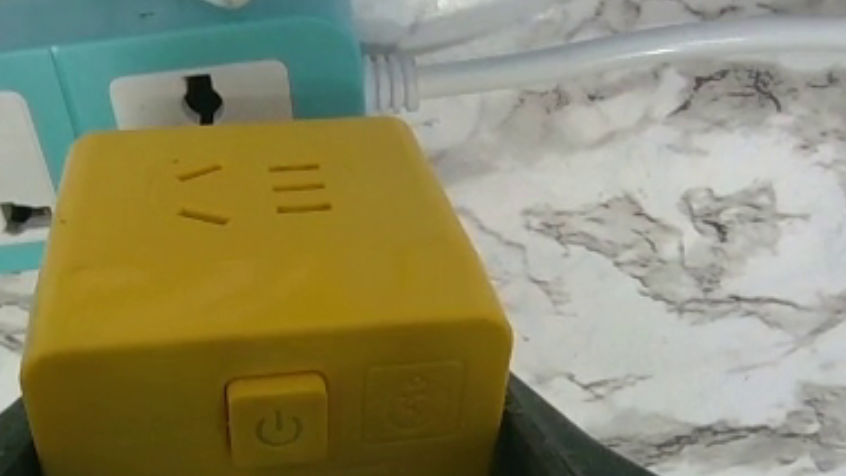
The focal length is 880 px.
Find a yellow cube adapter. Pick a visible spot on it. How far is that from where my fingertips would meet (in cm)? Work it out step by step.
Where the fingertips would meet: pixel (297, 391), depth ≈ 14.9 cm
Yellow cube adapter: pixel (268, 364), depth ≈ 10.4 cm
Ahead = object depth - fingertip depth = 10.4 - 14.9 = -4.5 cm
Right of the fingertips ≈ -0.2 cm
Down from the fingertips ≈ -0.9 cm
Straight-line distance = sqrt(ahead^2 + right^2 + down^2) = sqrt((-4.5)^2 + (-0.2)^2 + (-0.9)^2) = 4.6 cm
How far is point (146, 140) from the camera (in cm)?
14.2
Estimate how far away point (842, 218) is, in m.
0.233
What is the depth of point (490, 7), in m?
0.192
